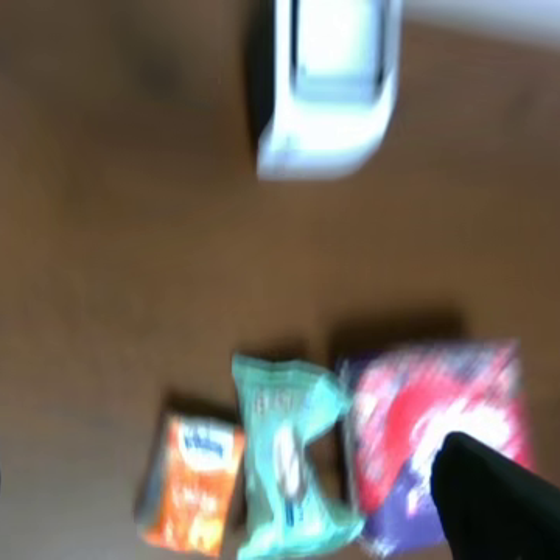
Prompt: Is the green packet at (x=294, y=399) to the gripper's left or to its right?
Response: right

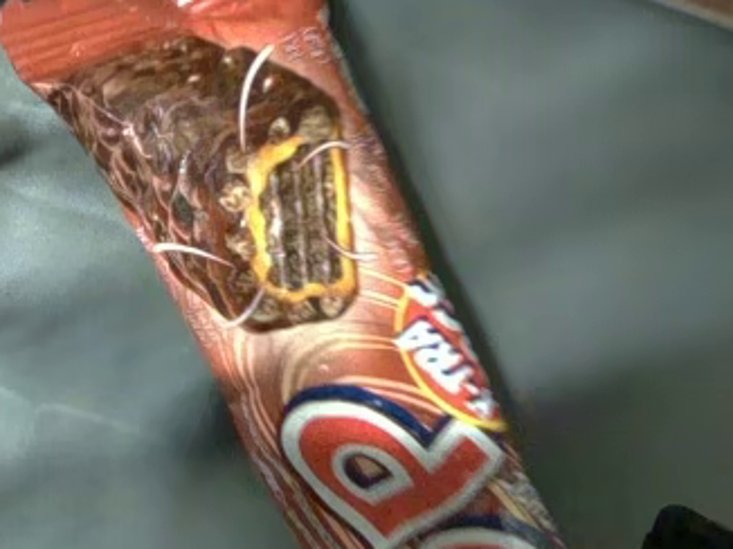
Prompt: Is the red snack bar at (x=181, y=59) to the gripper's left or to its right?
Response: left

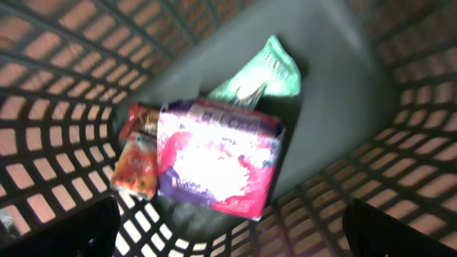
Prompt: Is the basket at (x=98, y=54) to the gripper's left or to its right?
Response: left

